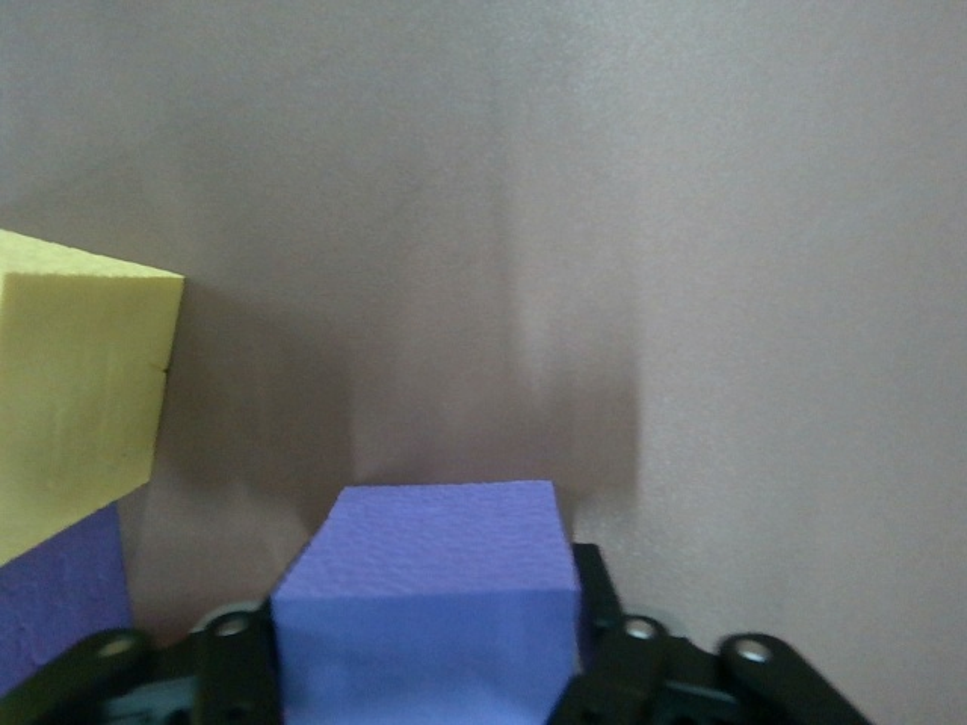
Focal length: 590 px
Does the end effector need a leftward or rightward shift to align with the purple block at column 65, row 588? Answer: Left.
